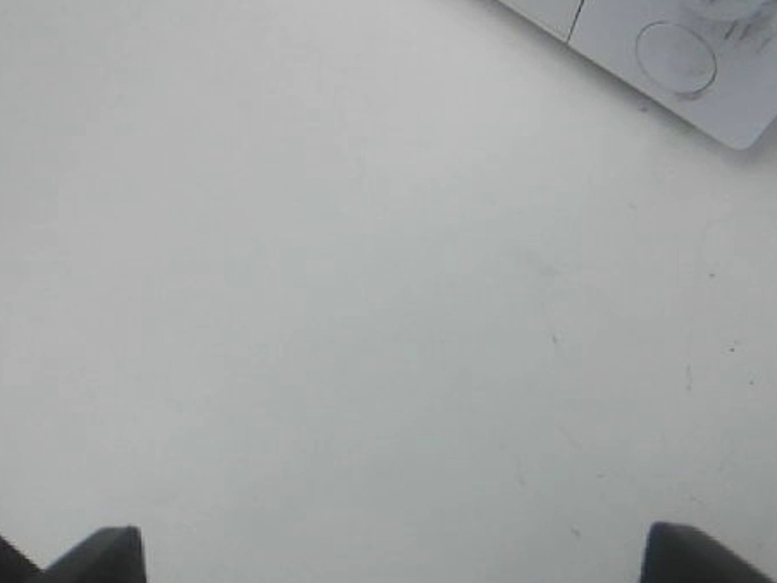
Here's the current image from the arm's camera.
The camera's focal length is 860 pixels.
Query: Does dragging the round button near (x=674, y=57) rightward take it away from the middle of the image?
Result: Yes.
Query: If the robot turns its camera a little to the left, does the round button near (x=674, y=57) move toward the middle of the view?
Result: No.
